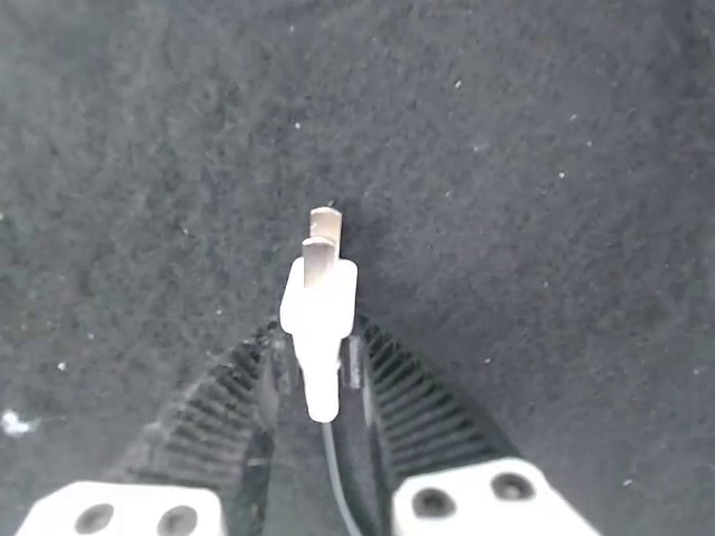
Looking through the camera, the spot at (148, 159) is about 0.102 metres away.
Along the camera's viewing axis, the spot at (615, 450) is 0.133 metres out.
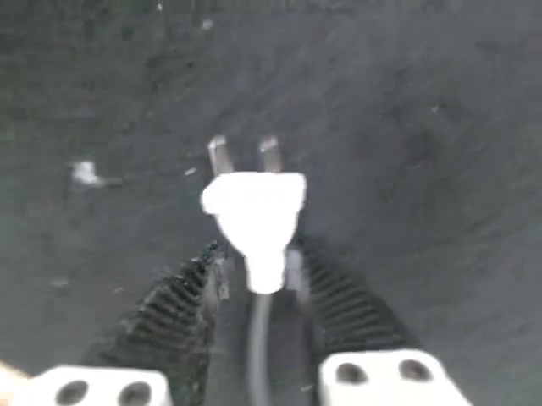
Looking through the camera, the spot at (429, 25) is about 0.101 metres away.
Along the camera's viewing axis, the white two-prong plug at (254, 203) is 0.103 metres out.
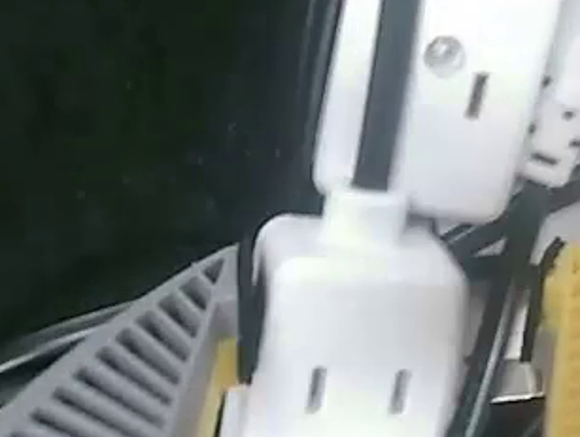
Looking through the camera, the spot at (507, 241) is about 0.125 metres away.
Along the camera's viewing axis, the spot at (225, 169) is 0.140 metres out.
